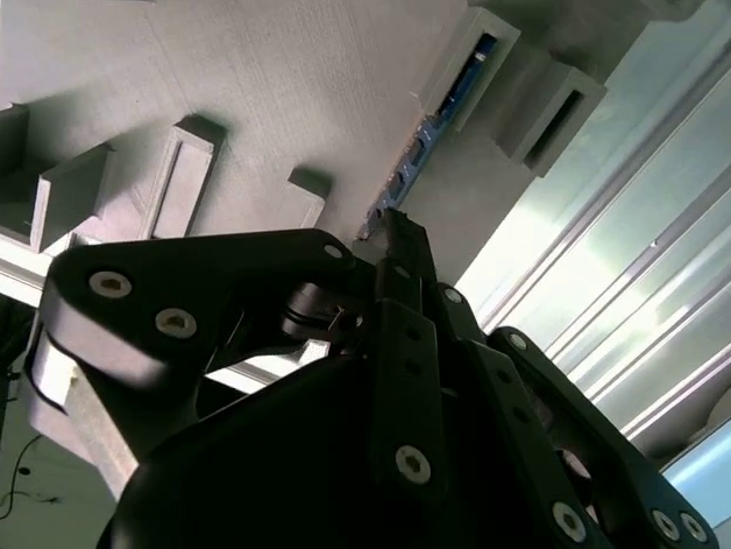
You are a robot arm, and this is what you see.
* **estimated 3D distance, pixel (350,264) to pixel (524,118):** 9.2 centimetres
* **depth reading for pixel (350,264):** 12.1 centimetres
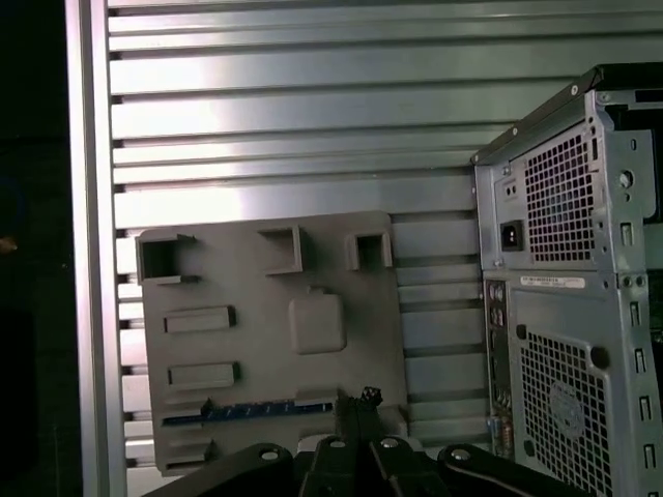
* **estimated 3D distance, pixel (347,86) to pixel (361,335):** 22.1 centimetres
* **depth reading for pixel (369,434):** 13.0 centimetres
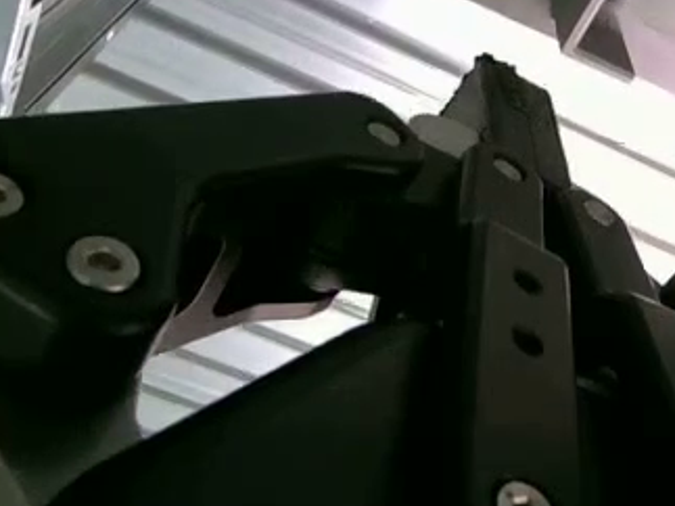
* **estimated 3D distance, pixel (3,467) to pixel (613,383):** 6.4 centimetres
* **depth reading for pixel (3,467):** 7.4 centimetres
